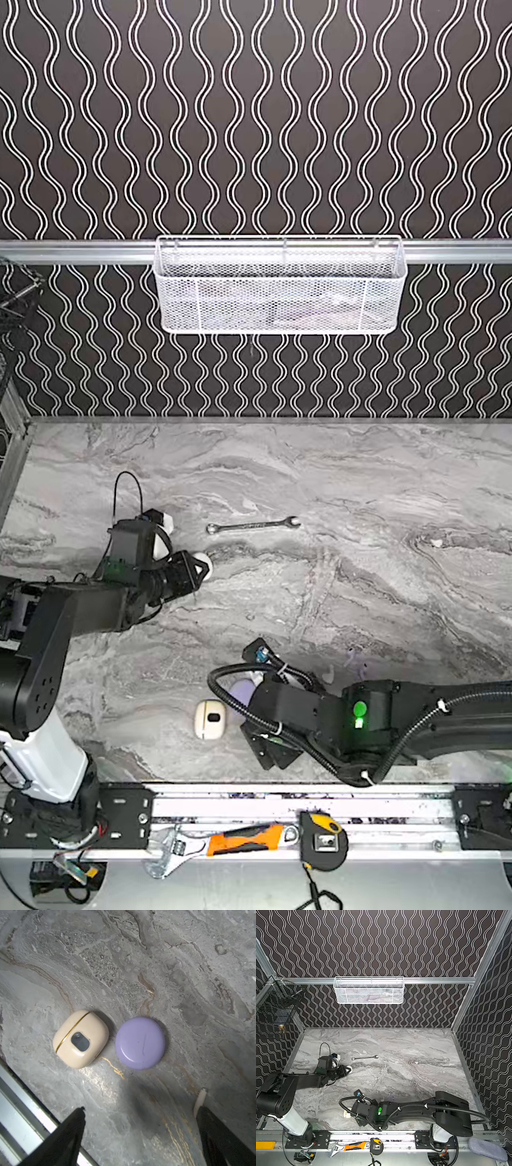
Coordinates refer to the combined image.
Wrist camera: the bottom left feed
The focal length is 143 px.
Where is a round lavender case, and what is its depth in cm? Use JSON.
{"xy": [140, 1043], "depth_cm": 13.4}
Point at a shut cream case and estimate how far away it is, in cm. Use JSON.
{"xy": [80, 1038], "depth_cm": 13.7}
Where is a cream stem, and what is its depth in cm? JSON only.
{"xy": [200, 1100], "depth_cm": 13.9}
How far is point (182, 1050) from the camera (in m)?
0.15
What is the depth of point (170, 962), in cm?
16.3
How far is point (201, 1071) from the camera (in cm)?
14.6
